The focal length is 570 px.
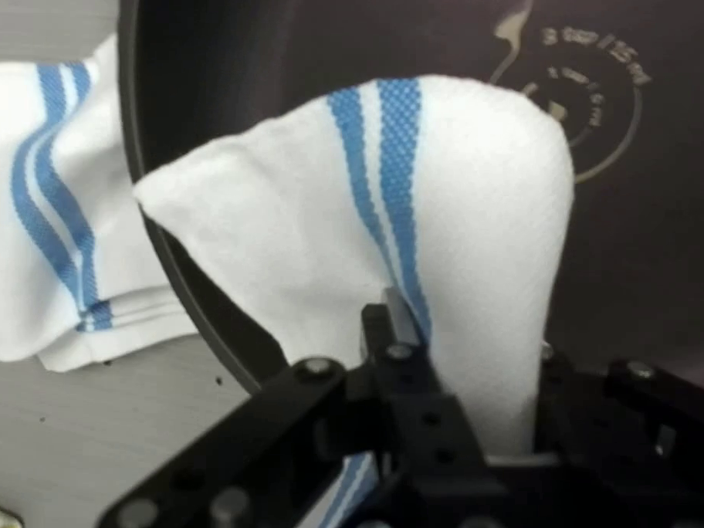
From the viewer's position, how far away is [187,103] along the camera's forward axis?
237 mm

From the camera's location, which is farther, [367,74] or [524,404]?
[367,74]

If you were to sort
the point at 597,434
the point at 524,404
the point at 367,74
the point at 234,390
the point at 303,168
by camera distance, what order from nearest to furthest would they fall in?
the point at 597,434
the point at 524,404
the point at 303,168
the point at 367,74
the point at 234,390

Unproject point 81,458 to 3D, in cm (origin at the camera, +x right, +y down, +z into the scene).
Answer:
(-16.6, 12.0, 34.1)

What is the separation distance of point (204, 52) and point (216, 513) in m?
0.203

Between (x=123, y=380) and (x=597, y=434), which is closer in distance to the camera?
(x=597, y=434)

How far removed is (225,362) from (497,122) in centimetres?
13.9

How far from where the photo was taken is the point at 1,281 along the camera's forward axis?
27.6cm

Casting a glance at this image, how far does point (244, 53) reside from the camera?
0.798 ft

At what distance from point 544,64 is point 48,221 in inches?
9.23

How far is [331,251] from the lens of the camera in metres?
0.170

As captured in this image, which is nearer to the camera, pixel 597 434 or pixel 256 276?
pixel 597 434

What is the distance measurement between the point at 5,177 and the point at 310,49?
0.160 m

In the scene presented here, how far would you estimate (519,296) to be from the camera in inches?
5.05

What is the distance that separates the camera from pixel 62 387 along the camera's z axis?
332mm

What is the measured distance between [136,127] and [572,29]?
0.170m

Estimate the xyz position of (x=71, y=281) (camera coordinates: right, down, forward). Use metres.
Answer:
(-0.142, 0.009, 0.282)

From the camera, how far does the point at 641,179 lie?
22.3 cm

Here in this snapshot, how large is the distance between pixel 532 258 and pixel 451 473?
61 millimetres

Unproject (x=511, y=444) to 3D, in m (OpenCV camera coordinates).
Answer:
(0.035, 0.040, 0.126)

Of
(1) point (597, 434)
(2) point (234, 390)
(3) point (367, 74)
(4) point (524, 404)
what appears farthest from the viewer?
(2) point (234, 390)

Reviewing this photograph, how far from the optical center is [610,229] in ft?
0.763

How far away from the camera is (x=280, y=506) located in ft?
0.328
